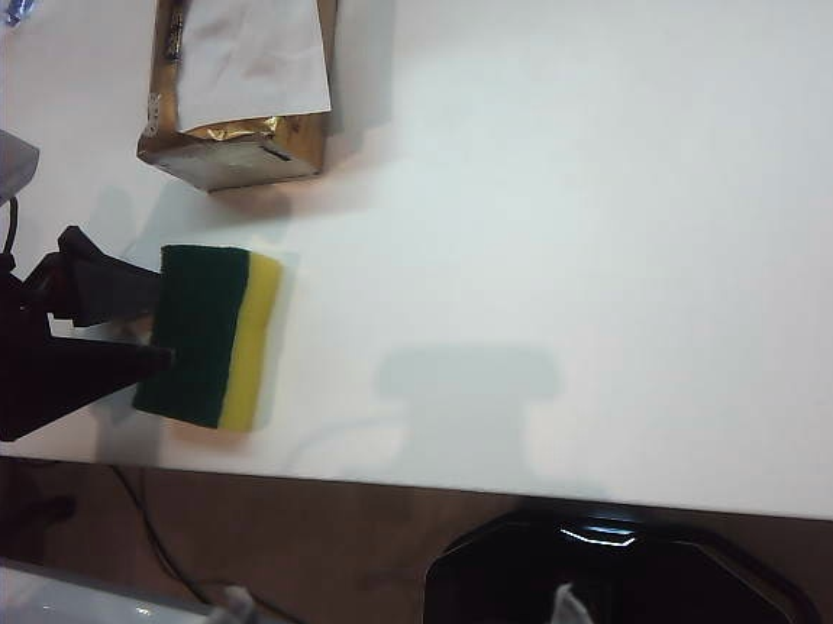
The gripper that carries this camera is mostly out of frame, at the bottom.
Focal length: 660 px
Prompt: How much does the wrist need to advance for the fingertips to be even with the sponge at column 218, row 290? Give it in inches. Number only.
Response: 10.8

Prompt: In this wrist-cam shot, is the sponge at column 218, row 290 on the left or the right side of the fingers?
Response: left

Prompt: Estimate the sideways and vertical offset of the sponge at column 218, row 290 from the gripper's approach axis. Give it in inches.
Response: left by 5.5, then down by 3.5

